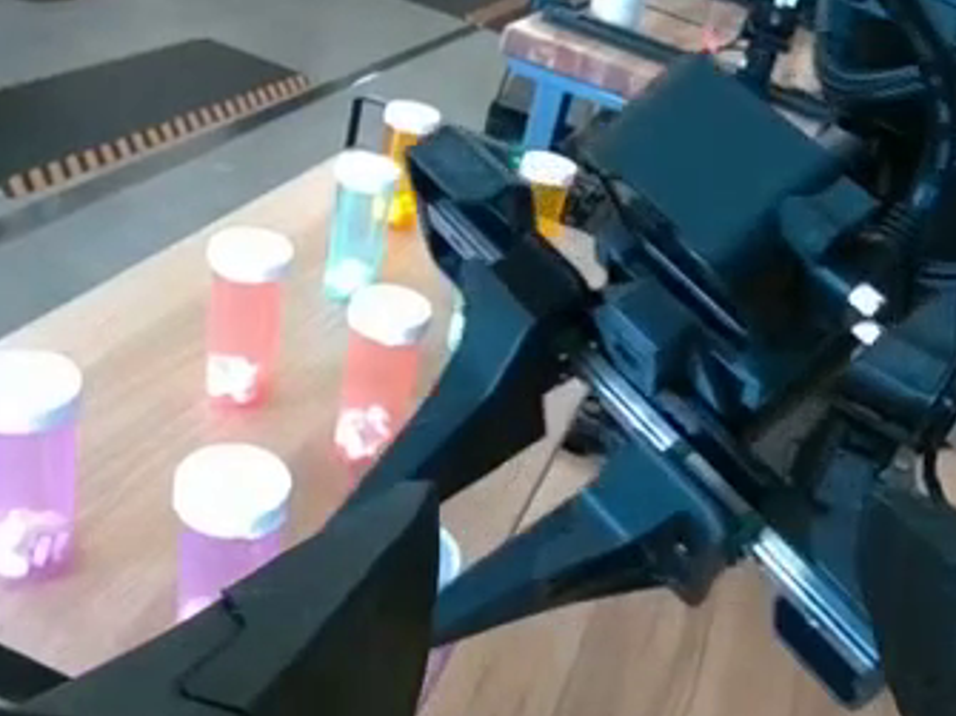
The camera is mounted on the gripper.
What lateral offset separates the pink bottle at [21, 386] from the gripper's fingertips?
a) right 152 mm b) left 152 mm
b)
Tell me how much farther the gripper must advance to line up with the pink bottle at [21, 386].
a) 188 mm b) 119 mm
b)
